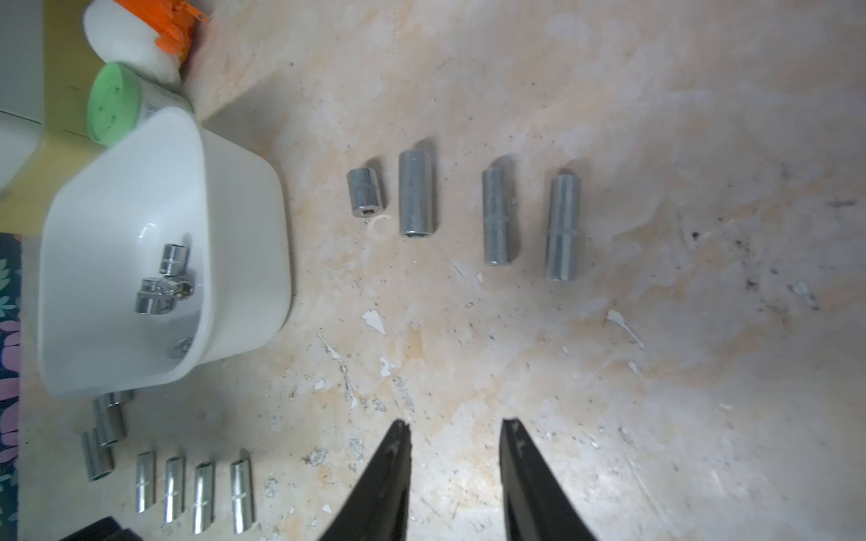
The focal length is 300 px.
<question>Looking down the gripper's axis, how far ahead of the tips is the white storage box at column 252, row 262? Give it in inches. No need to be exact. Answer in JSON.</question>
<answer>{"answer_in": 4}</answer>
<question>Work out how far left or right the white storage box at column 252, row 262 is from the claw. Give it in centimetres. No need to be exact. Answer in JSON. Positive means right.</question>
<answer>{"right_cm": -13}</answer>
